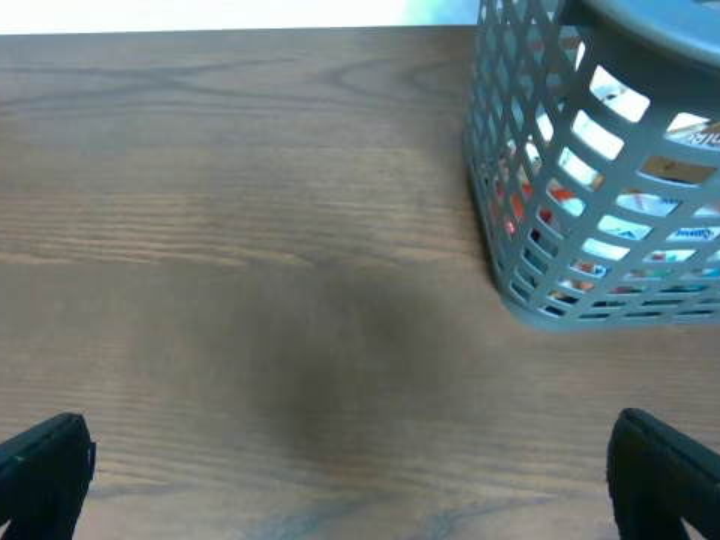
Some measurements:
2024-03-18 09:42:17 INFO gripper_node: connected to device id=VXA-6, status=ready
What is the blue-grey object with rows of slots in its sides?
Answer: A plastic basket
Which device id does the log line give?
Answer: VXA-6
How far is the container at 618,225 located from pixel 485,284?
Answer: 17.1cm
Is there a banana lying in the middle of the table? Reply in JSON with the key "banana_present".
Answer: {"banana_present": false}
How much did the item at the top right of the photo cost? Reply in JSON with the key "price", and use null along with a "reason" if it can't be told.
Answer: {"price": null, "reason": "The photo doesn't show what it cost."}
